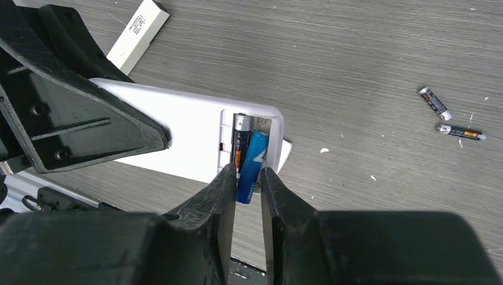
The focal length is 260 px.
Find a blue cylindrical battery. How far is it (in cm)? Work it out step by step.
Position in the image: (251, 167)
Opposite edges: (241, 202), (261, 133)
Apparent size = √((261 − 241)² + (202 − 133)²) = 72 px
Physical size ≈ 4.1 cm
Distance = focal length × physical size / apparent size = 260 × 4.1 / 72 = 14.8 cm
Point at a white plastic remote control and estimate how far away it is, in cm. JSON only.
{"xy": [178, 136], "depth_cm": 15.4}
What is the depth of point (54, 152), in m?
0.160
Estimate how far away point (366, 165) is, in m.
0.305
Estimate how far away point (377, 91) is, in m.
0.291
